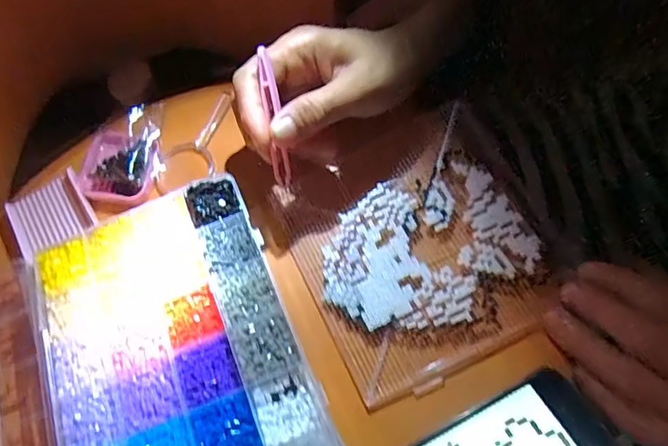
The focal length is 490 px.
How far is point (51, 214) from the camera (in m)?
0.329
